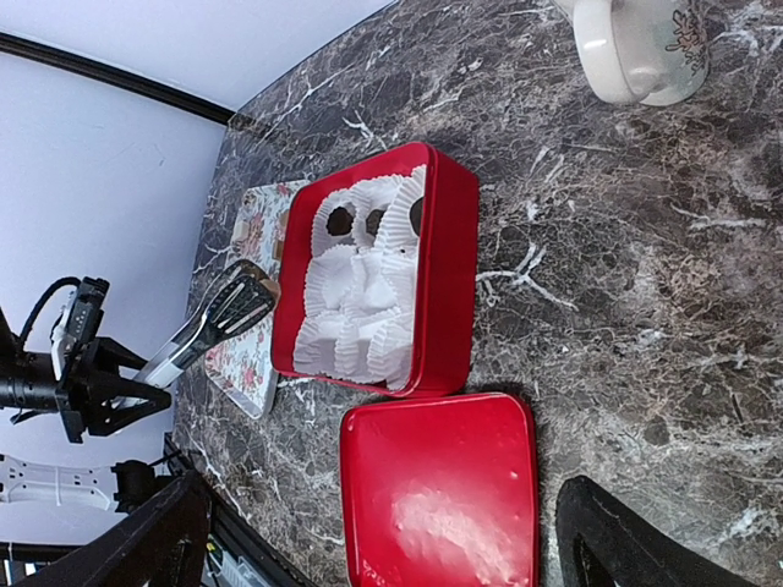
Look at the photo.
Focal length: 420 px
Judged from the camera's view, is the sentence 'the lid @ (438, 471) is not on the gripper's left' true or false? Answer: True
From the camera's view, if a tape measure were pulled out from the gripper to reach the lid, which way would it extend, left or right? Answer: Right
